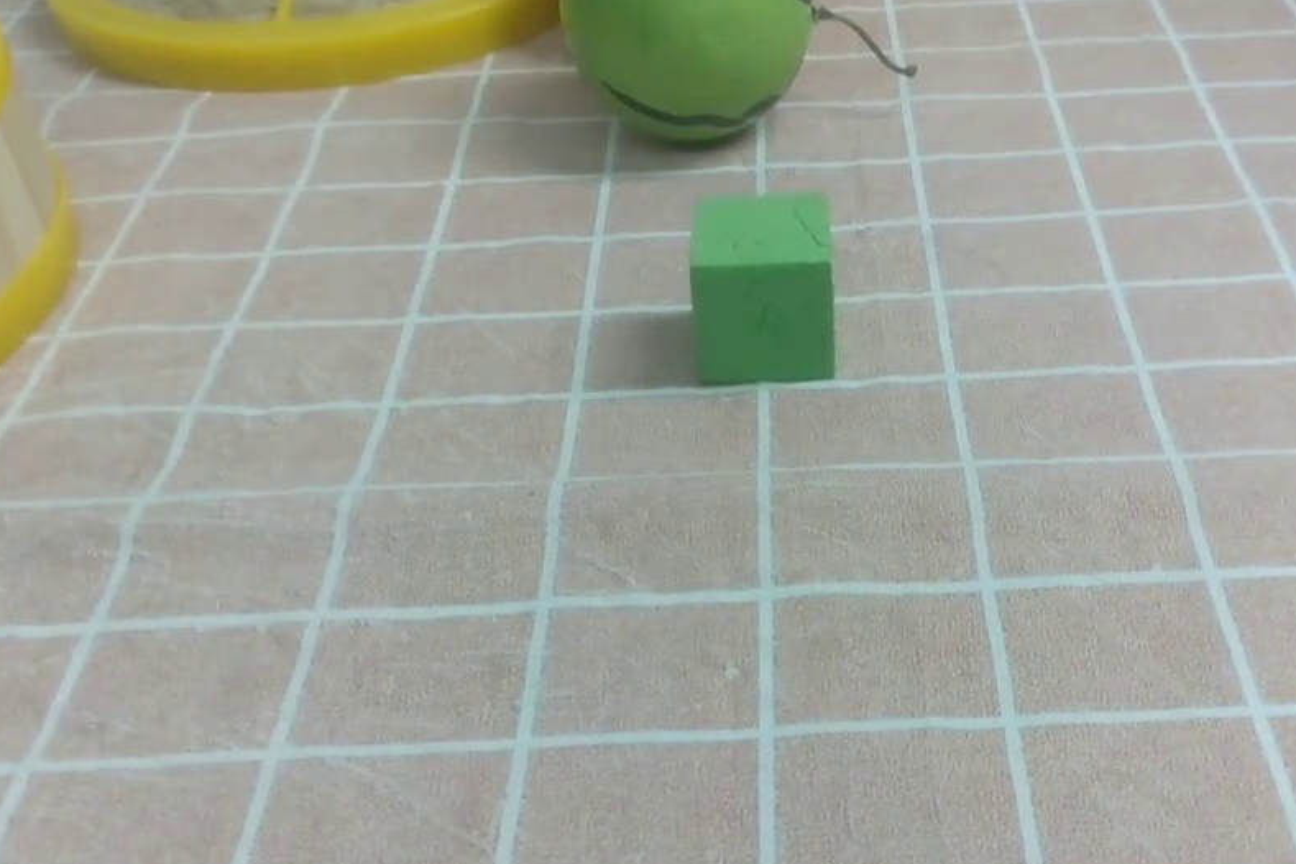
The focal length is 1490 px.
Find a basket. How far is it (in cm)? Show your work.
Pixel: (363, 50)
Edge pixels: (71, 43), (518, 43)
Apparent size = 518 - 71 = 447 px
Real size ≈ 16.0 cm
Depth = focal length × real size / apparent size = 1490 × 16.0 / 447 = 53.3 cm
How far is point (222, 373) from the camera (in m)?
0.394
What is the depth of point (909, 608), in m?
0.318
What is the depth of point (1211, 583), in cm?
32.0
